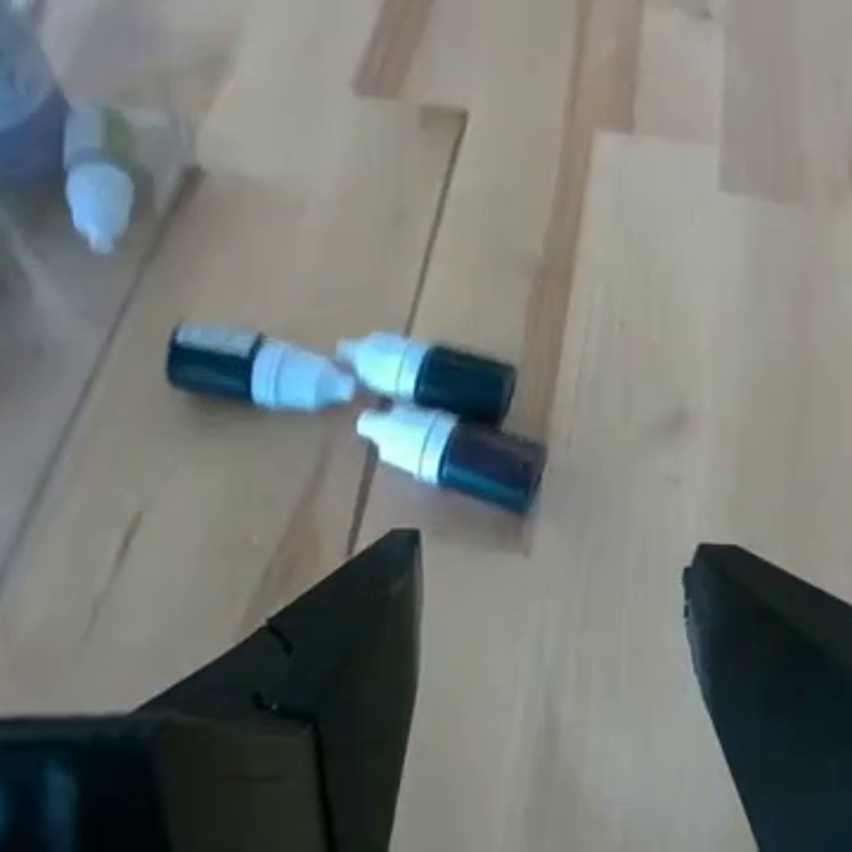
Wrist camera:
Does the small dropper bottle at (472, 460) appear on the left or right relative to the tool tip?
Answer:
left
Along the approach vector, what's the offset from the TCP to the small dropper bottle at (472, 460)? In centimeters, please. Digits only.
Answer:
7.6
